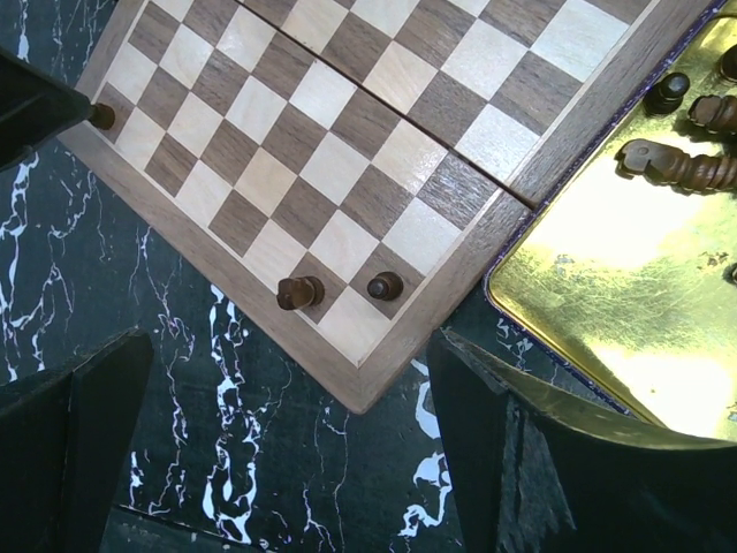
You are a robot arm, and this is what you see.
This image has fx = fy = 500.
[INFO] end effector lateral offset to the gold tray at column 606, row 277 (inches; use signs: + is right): 6
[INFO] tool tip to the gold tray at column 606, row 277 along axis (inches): 3
